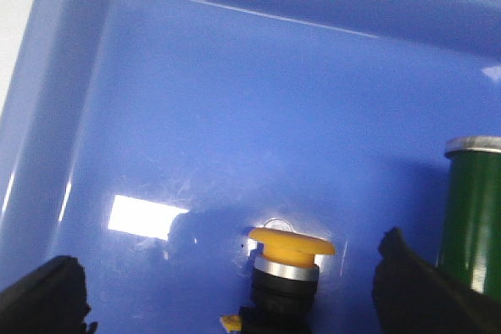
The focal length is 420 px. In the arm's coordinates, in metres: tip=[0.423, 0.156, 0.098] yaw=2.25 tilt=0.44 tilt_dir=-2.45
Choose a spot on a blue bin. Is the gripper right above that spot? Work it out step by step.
Blue bin: at (168, 126)
Spot straight below the gripper: (224, 271)
Error right in the picture ≈ -0.029 m
Error up in the picture ≈ 0.069 m
Picture right, in the arm's axes = (cos(yaw), sin(yaw)) = (cos(2.25), sin(2.25)) = (-0.628, 0.778)
Picture up, in the arm's axes = (-sin(yaw), cos(yaw)) = (-0.778, -0.628)
Move = error right * picture right + error up * picture up = -0.029 * (-0.628, 0.778) + 0.069 * (-0.778, -0.628) = (-0.035, -0.066) m
New position = tip + move = (0.423, 0.156) + (-0.035, -0.066) = (0.388, 0.090) m
Length of the move = sqrt((-0.035)^2 + (-0.066)^2) = 0.075 m
Lined up (within 0.02 m)? 0.075 >= 0.02, so no
